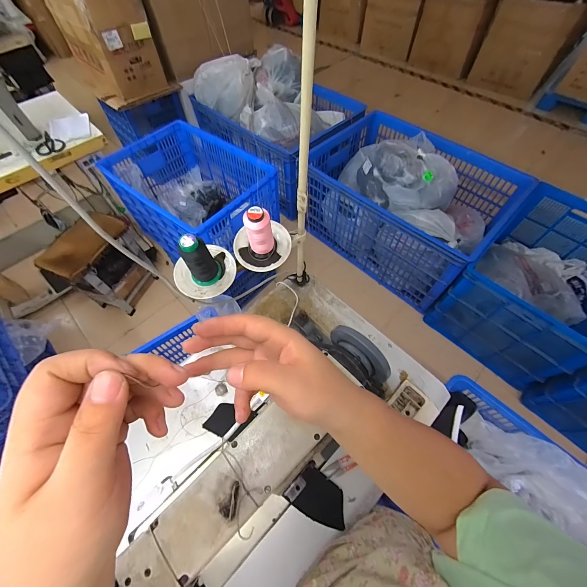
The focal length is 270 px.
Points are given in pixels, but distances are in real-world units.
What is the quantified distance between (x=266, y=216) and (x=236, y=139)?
1567 millimetres

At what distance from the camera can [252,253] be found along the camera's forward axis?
59.8cm

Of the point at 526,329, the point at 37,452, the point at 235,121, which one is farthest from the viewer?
the point at 235,121

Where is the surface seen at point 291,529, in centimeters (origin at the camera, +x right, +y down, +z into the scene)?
(-0.3, 45.2, 53.2)

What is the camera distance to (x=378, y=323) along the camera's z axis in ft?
5.713

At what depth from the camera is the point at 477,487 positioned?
272mm

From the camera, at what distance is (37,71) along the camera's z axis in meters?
1.825

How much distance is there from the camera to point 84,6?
51.51 inches

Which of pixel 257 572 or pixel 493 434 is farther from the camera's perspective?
pixel 493 434

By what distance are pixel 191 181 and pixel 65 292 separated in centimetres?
99.0

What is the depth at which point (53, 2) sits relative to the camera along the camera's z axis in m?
1.484

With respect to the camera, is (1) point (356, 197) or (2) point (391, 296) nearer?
(1) point (356, 197)

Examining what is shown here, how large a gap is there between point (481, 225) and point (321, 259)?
0.963m

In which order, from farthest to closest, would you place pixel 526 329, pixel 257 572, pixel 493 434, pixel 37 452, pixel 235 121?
pixel 235 121
pixel 526 329
pixel 493 434
pixel 257 572
pixel 37 452

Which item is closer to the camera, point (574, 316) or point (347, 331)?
point (347, 331)

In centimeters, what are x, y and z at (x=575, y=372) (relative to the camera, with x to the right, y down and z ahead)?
(113.8, 31.4, 109.9)

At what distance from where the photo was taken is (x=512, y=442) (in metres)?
0.738

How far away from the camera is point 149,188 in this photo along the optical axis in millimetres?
1351

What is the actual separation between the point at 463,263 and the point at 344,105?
1.351m

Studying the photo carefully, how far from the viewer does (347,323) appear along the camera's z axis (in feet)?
2.434

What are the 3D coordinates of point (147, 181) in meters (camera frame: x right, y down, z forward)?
(-0.725, -0.557, 1.352)

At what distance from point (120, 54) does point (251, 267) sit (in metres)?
1.785

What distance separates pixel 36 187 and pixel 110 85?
80.1 centimetres
